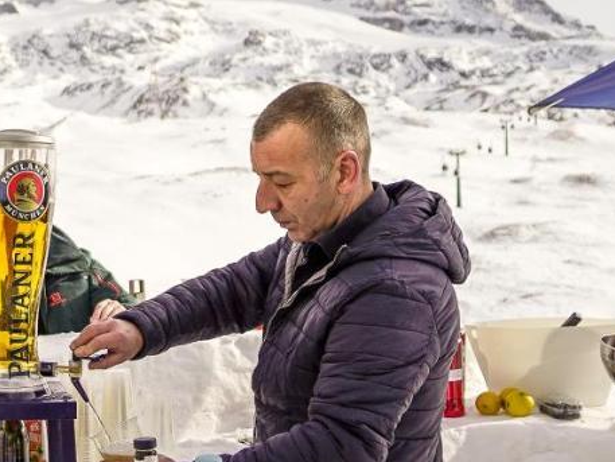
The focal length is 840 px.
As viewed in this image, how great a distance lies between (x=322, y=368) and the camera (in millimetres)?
1560

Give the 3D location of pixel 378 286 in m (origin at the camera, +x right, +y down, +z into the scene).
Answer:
(0.12, 0.10, 1.58)

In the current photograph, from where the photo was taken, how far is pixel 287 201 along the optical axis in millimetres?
1699

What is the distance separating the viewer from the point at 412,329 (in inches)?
62.0

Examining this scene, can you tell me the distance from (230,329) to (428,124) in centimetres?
6132

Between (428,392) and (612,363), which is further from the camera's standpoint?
(612,363)

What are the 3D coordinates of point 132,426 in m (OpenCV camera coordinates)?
(-0.34, 0.38, 1.60)

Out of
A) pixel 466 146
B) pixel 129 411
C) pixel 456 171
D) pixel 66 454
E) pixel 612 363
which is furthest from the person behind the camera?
pixel 466 146

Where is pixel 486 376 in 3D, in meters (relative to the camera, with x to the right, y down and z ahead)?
(0.63, 0.54, 3.26)

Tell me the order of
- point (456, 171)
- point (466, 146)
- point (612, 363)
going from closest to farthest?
point (612, 363) → point (456, 171) → point (466, 146)

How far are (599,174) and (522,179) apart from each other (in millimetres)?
3823

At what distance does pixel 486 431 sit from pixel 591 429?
31cm

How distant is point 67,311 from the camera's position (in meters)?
3.39

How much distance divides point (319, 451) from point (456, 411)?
1740 mm

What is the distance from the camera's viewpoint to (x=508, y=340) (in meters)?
3.17

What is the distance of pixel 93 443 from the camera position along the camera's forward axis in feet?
5.59

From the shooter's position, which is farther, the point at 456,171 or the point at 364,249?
the point at 456,171

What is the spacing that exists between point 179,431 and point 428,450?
1.53 m

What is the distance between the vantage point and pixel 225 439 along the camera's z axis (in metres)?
3.01

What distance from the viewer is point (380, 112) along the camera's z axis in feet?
228

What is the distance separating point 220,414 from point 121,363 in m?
1.48

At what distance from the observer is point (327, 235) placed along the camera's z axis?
5.75 ft

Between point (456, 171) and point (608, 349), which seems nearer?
point (608, 349)
